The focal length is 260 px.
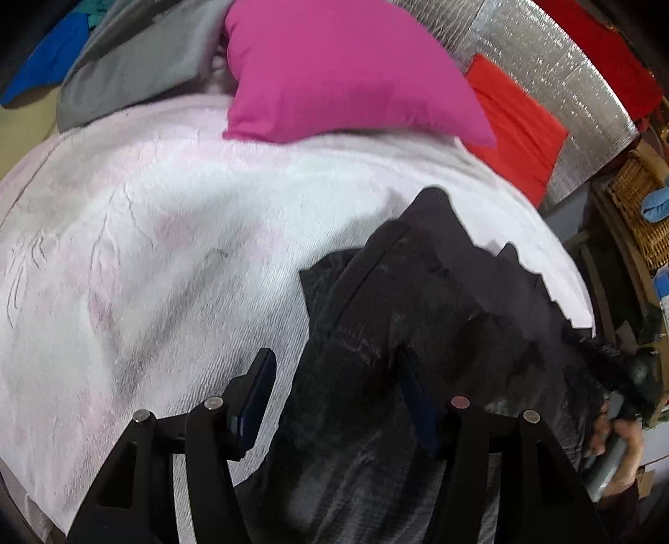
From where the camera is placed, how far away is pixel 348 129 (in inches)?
12.29

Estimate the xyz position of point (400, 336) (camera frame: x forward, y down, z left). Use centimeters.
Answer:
(13.0, 2.6, -3.5)

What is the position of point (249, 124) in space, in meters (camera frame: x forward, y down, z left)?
(0.243, -0.189, 0.099)

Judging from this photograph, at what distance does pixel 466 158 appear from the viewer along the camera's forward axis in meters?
0.407

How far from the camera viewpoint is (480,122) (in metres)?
0.302

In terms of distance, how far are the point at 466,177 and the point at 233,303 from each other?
0.406 metres

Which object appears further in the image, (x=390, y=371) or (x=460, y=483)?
(x=390, y=371)

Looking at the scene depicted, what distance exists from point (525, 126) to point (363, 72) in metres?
0.644

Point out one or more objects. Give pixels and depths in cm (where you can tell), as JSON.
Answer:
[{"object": "pale pink blanket", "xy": [167, 250], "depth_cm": 16.1}, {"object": "magenta pillow", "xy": [343, 70], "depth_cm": 21.8}, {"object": "black jacket", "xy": [418, 301]}, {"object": "red cushion", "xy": [519, 125], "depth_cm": 49.4}, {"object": "silver foil board", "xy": [543, 55]}, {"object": "wicker basket", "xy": [635, 201]}]

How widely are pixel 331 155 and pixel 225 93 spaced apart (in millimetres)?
219

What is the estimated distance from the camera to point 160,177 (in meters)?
0.184

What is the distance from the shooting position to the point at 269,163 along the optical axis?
0.750 ft

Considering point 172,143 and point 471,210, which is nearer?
point 172,143

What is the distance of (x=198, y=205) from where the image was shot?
0.607ft

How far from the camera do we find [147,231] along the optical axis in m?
0.162

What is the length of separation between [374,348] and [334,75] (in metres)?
0.289

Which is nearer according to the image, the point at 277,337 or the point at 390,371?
the point at 390,371

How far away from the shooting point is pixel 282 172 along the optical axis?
22.9 cm
